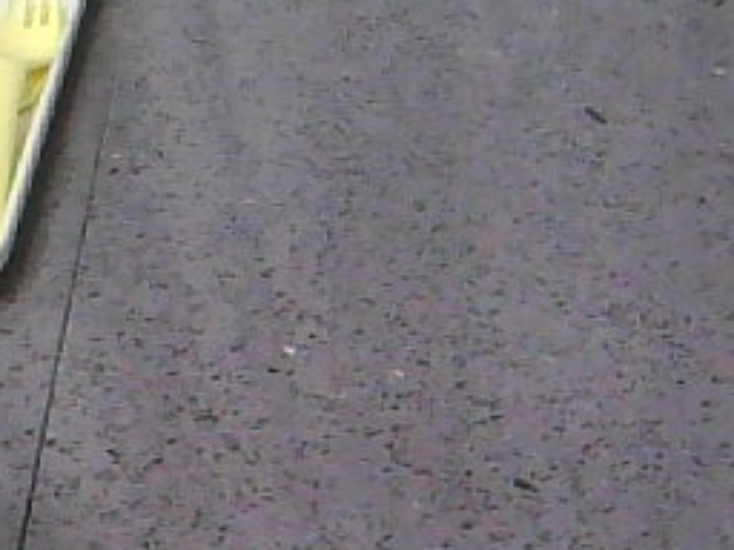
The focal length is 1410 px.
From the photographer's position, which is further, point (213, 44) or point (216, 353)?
point (213, 44)

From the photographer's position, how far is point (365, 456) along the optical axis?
362 millimetres

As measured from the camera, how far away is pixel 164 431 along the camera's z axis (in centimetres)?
37.1

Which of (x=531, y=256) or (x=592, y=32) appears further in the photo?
(x=592, y=32)

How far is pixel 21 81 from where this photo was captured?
488mm

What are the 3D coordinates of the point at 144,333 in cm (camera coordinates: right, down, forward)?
(-6.3, 1.7, 40.2)

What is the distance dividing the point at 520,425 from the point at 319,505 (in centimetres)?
5.8

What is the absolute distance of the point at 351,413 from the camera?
1.228 ft

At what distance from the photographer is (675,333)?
1.296 ft

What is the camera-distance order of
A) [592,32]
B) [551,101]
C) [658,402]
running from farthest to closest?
[592,32] → [551,101] → [658,402]

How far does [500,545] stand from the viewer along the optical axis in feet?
1.10

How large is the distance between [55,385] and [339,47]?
0.644ft

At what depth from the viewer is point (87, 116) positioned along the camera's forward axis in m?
0.49

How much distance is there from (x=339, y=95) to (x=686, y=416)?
0.19 m

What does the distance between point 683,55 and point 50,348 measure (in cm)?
25.6

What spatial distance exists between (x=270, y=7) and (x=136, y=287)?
174mm

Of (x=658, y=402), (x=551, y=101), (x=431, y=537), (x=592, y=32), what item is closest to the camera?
(x=431, y=537)

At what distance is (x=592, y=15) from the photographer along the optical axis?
1.769 ft

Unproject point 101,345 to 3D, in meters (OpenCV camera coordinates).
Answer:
(-0.075, 0.020, 0.399)

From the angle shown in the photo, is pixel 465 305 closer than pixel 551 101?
Yes

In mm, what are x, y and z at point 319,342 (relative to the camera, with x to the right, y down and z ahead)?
(-13, 19, 397)

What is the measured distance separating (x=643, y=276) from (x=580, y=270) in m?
0.02

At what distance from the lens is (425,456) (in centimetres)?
36.1
